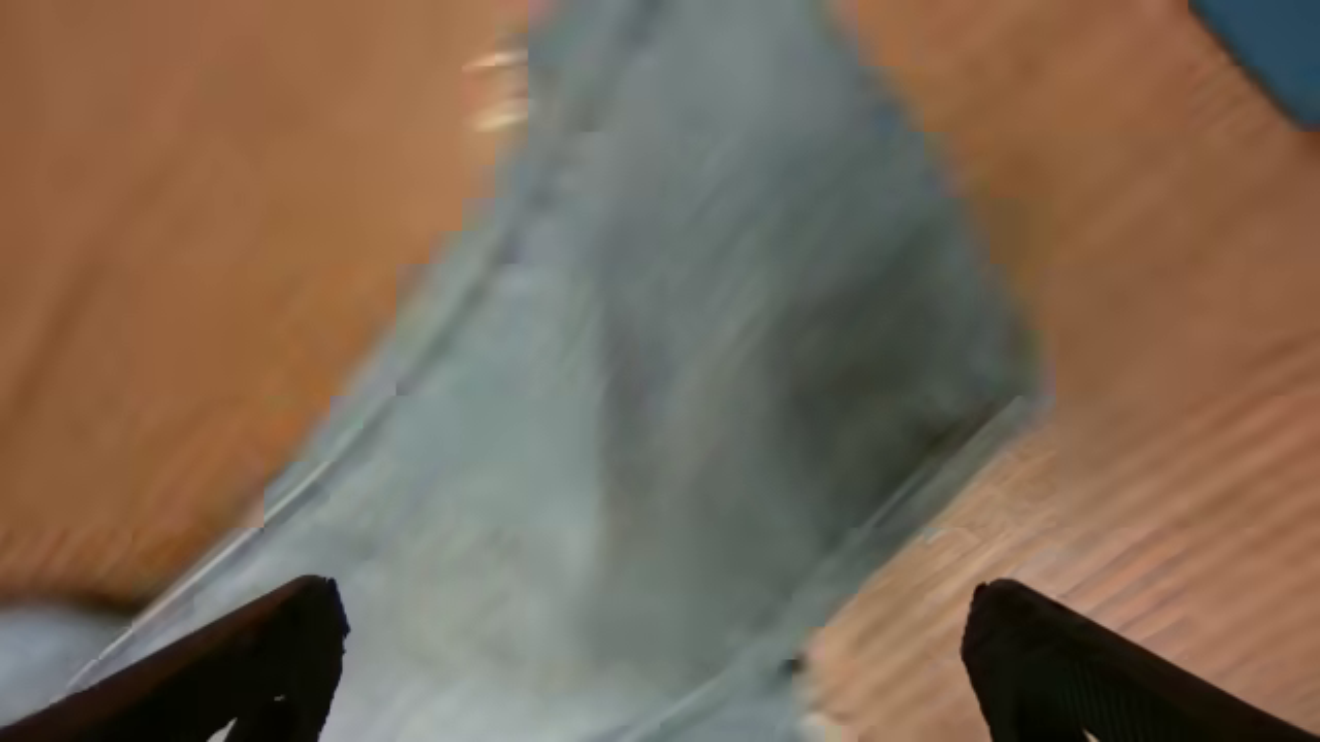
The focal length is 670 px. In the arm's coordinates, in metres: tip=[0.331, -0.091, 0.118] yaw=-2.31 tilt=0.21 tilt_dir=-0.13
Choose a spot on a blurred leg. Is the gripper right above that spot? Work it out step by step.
Blurred leg: pixel (681, 413)
Going straight down, the gripper lands at: (704, 376)
Offset right in the picture ≈ -0.007 m
Offset up in the picture ≈ -0.013 m
Picture right, in the arm's axes = (cos(yaw), sin(yaw)) = (cos(-2.31), sin(-2.31)) = (-0.674, -0.739)
Picture up, in the arm's axes = (-sin(yaw), cos(yaw)) = (0.739, -0.674)
Move = offset right · picture right + offset up · picture up = -0.007 · (-0.674, -0.739) + (-0.013) · (0.739, -0.674) = (-0.005, 0.014) m
Target = tip + move = (0.331, -0.091) + (-0.005, 0.014) = (0.326, -0.077) m
Distance to move = √((-0.005)² + 0.014²) = 0.015 m
Lined up (within 0.02 m)? 0.015 < 0.02, so yes
